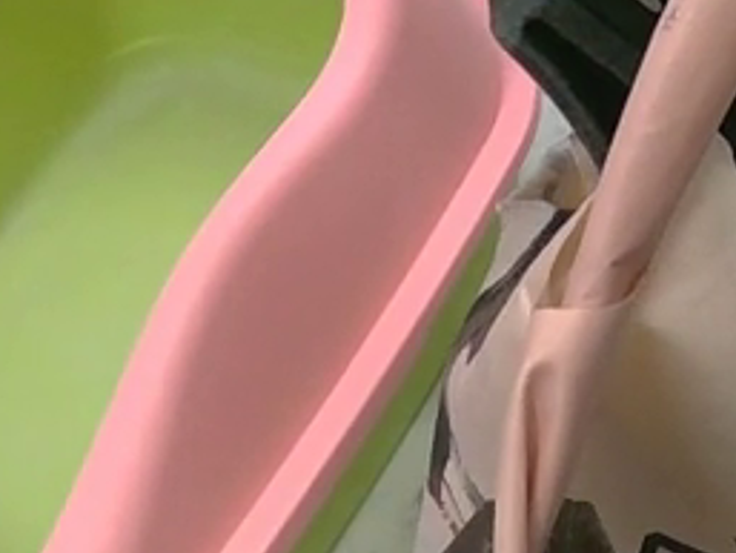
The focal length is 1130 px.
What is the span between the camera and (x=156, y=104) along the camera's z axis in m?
0.564

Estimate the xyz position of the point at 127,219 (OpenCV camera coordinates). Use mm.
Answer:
(-103, -24, 530)

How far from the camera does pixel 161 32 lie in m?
0.561

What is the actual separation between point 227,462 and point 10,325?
0.224 metres

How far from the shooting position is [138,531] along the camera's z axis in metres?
0.312

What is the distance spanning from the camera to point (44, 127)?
1.839ft

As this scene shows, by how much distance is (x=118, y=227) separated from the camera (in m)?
0.528

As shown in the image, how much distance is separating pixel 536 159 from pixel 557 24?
0.315 meters

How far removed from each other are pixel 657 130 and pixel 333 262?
0.219m

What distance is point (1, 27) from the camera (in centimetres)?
53.4

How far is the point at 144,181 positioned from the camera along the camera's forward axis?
539mm

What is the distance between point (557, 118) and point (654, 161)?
0.366 meters

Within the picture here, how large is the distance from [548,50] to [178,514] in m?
0.198

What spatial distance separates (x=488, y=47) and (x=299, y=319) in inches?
4.75

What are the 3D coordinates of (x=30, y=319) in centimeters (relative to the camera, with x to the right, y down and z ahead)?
(-14.2, 2.0, 51.7)

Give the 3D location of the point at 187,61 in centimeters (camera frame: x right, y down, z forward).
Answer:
(-8.1, -9.9, 56.3)

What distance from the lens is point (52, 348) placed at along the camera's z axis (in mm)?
502

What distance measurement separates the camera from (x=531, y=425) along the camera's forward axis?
125 millimetres
